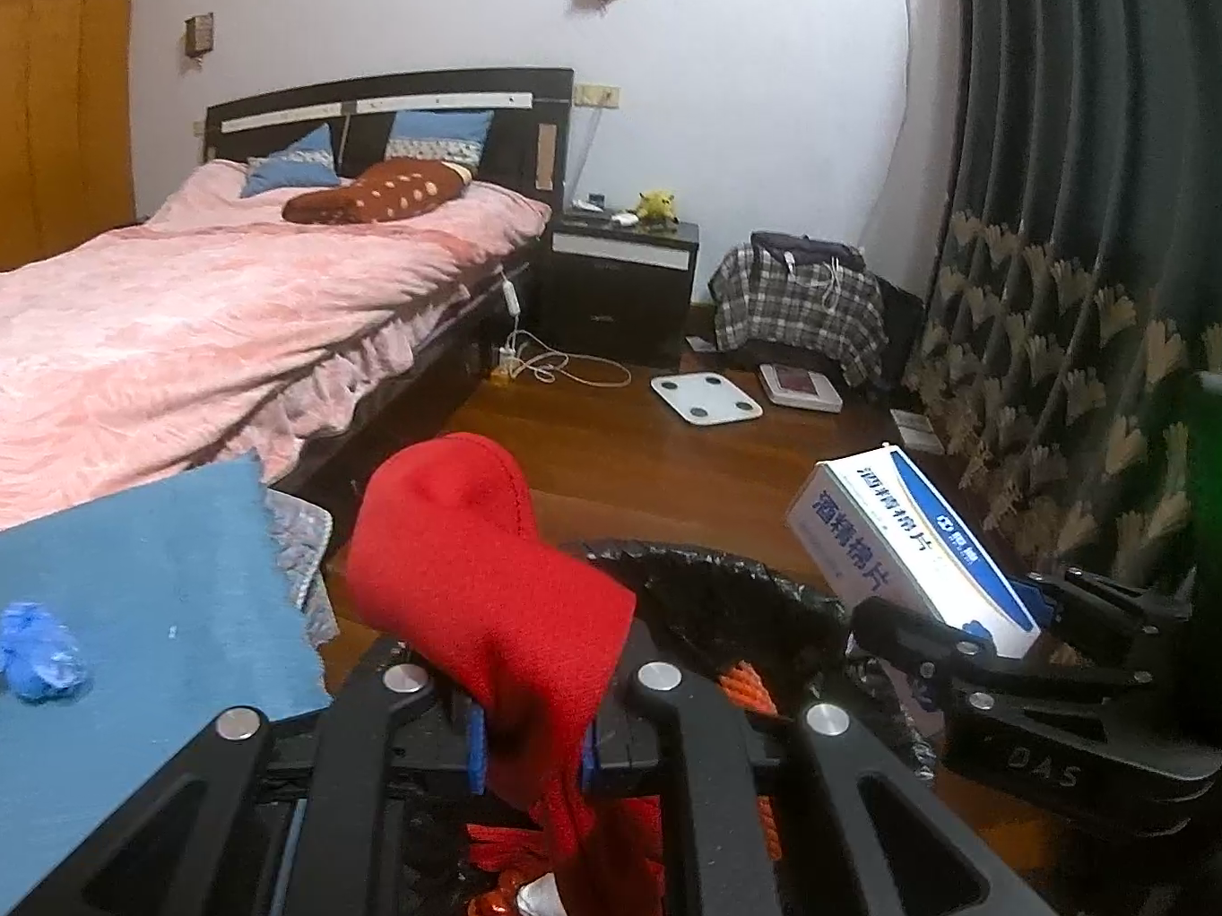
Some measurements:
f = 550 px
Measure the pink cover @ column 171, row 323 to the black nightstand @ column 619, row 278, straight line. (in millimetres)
about 1367 millimetres
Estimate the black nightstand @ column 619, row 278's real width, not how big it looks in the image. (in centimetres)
about 52.3 centimetres
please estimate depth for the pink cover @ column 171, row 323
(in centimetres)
about 74.3 centimetres
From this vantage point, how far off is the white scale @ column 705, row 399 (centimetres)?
about 166.4 centimetres
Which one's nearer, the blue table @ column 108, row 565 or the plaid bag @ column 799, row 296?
the blue table
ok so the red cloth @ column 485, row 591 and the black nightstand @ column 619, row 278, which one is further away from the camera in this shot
the black nightstand
